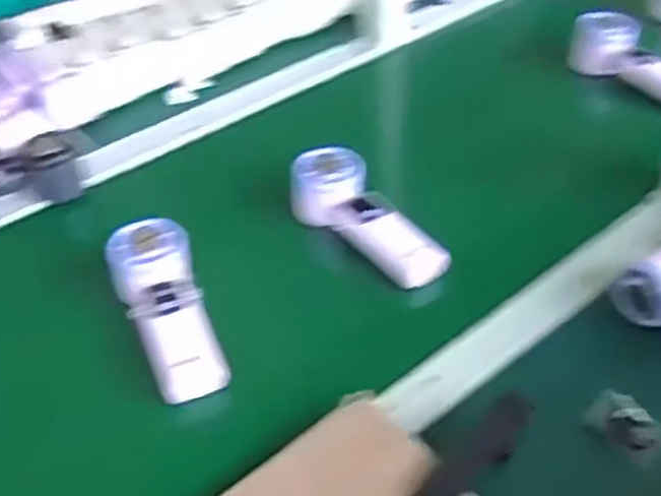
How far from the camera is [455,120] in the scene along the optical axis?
1.147 metres

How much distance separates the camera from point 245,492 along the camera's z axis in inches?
20.74

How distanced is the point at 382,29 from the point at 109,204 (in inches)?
16.16

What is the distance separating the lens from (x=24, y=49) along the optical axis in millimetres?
933

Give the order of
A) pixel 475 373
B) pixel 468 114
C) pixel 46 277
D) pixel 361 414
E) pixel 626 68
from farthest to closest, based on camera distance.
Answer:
pixel 468 114
pixel 626 68
pixel 46 277
pixel 475 373
pixel 361 414

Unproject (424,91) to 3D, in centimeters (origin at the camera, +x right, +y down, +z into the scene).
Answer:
(13.2, -21.9, 112.4)

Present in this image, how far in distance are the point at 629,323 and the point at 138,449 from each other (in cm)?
52.4

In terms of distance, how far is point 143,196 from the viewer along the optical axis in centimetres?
81.8

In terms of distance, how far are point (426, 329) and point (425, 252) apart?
7.1 cm

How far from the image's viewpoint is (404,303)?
708 millimetres

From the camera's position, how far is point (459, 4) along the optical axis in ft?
3.577

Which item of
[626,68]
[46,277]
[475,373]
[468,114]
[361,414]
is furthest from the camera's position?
[468,114]

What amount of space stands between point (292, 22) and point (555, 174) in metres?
0.400

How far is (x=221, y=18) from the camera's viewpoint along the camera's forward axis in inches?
38.13

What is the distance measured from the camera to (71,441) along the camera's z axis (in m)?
0.851

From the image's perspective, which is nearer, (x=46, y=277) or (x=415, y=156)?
(x=46, y=277)

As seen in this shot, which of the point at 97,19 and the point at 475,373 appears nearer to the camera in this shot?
the point at 475,373

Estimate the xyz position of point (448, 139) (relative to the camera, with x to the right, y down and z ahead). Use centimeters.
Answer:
(17.1, -15.7, 116.2)

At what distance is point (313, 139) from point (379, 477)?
1.669 ft

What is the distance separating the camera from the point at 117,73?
891 millimetres

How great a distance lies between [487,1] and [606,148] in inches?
11.53

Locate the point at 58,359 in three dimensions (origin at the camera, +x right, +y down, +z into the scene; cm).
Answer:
(-28.8, 11.8, 83.7)

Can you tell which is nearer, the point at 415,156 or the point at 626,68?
the point at 626,68
